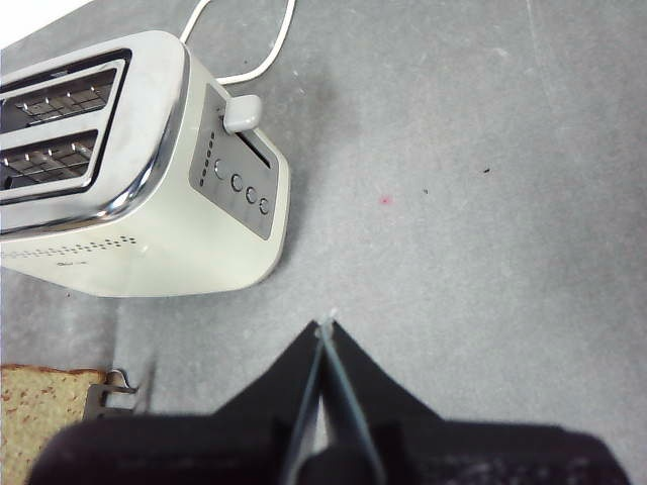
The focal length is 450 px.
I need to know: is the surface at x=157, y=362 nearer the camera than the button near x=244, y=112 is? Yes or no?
no
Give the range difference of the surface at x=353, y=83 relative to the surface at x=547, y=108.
Compared with the surface at x=547, y=108, the surface at x=353, y=83 is farther from the lens by 9.1 cm.
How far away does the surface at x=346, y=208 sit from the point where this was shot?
The surface at x=346, y=208 is at a depth of 42.5 cm.
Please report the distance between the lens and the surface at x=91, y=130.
Relative to the camera, the surface at x=91, y=130 sits at a depth of 30.8 cm.
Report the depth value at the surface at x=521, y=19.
The range from the camera to the surface at x=521, y=19 is 42.9 cm.
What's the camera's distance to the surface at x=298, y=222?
The surface at x=298, y=222 has a depth from the camera of 43.9 cm.
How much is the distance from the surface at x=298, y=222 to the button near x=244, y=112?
Straight-line distance, the surface at x=298, y=222 to the button near x=244, y=112: 13.9 cm.
